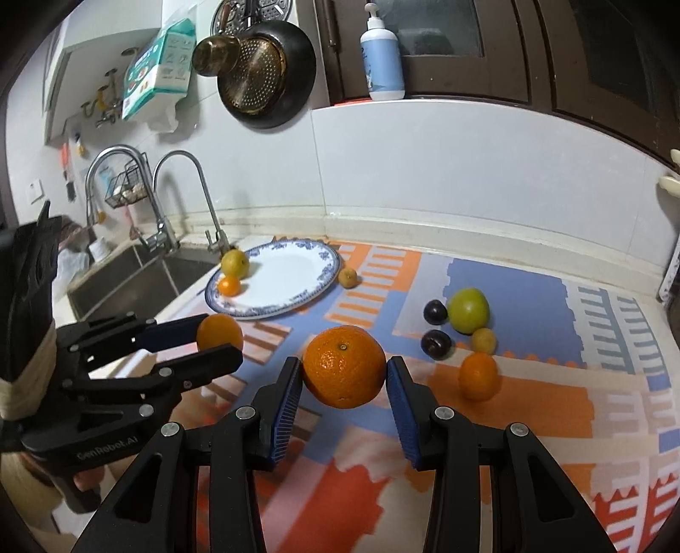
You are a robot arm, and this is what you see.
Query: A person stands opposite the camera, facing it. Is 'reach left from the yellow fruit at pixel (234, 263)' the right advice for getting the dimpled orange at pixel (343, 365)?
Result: yes
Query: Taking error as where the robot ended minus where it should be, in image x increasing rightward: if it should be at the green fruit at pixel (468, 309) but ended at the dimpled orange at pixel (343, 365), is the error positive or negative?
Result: negative
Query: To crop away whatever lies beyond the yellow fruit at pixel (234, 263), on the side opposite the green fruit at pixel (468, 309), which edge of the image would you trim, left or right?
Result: left
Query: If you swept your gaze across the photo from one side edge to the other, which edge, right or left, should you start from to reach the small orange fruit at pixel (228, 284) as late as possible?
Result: right
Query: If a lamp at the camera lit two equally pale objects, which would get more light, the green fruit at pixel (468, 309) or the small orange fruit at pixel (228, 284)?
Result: the green fruit
